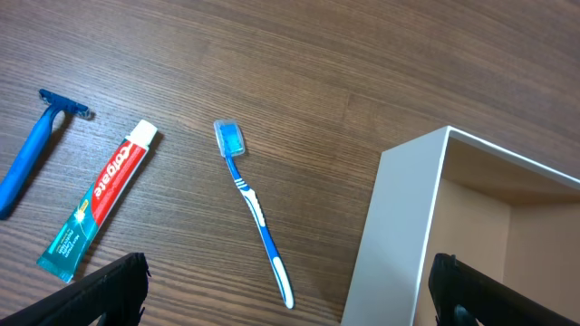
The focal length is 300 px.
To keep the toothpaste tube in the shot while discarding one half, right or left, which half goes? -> right
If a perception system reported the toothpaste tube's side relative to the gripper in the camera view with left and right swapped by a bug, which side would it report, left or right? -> right
